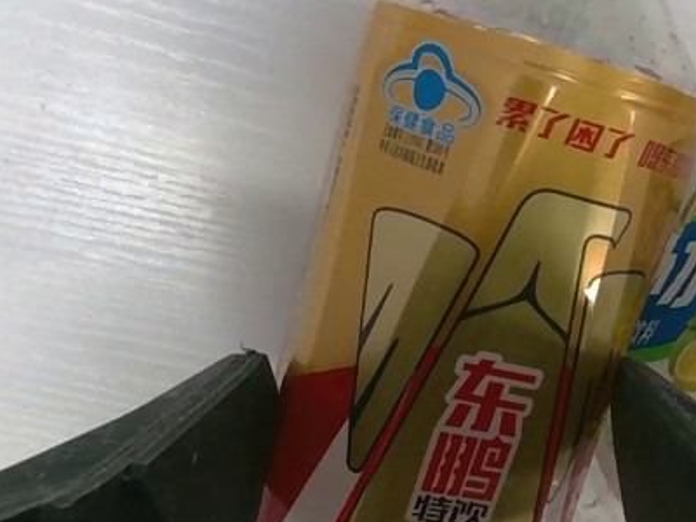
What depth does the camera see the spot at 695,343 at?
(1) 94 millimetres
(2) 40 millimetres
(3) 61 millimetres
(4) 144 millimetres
4
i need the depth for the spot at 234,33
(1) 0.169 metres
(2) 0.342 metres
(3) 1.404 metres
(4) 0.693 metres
1
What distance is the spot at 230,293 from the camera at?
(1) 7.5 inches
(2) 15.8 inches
1
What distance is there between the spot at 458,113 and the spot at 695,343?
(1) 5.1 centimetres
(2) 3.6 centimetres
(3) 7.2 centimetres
3
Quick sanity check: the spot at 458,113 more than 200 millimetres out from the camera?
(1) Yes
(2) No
2
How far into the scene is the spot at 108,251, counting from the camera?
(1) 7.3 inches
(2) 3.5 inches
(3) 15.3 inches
1
